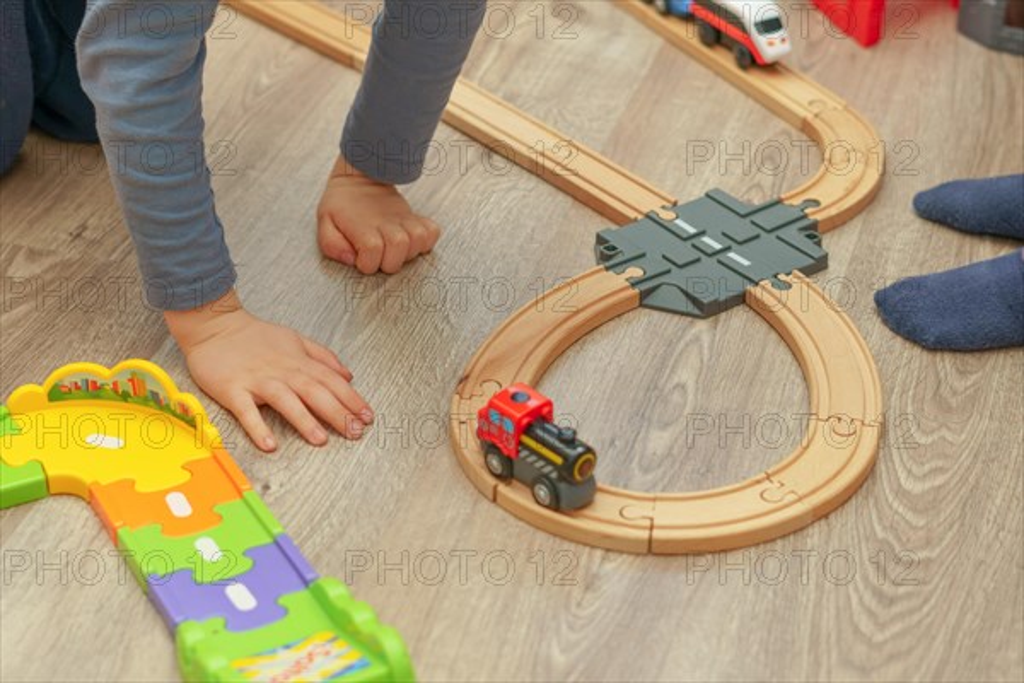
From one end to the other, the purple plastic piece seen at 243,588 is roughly 0.09 m.
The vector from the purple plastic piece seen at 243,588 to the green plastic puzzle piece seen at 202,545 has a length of 0.05 m.
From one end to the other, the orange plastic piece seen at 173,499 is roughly 0.09 m.
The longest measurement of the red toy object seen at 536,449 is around 0.08 m.
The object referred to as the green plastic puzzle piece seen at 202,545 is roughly 0.09 m long.
